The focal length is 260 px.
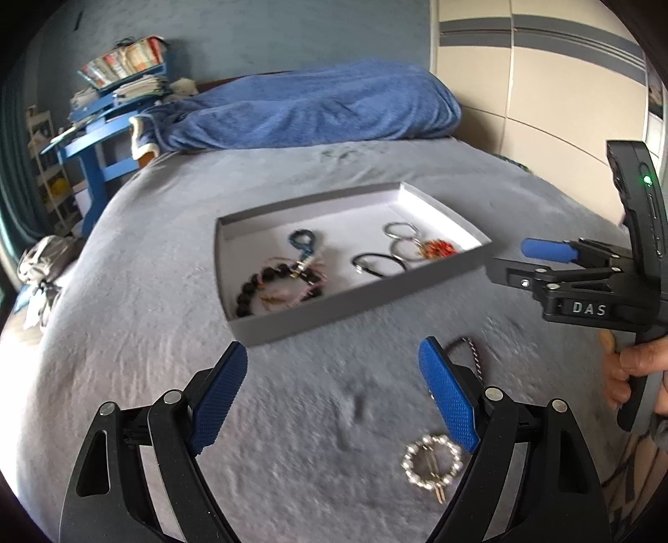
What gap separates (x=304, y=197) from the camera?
345 mm

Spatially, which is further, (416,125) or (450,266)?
(416,125)

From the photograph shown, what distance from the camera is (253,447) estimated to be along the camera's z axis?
0.453ft

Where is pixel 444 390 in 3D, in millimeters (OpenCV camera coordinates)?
(41, 42, 83)

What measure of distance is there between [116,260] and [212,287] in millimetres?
205

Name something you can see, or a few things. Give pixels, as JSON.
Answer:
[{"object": "pearl ring hair clip", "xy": [432, 462]}]

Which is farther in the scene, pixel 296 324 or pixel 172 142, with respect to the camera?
pixel 172 142

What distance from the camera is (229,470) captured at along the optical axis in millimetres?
123

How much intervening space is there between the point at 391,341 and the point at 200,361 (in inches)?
6.48

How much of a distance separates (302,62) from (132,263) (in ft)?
5.608

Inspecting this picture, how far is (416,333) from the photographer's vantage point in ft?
0.700

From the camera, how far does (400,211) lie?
383mm

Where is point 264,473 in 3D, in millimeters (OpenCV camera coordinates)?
(-45, 126, 125)

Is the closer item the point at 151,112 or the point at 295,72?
the point at 151,112

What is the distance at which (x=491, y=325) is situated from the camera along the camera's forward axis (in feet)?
0.703

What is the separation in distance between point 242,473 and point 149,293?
0.230 m

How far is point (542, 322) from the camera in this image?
209 millimetres

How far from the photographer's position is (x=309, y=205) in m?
0.353
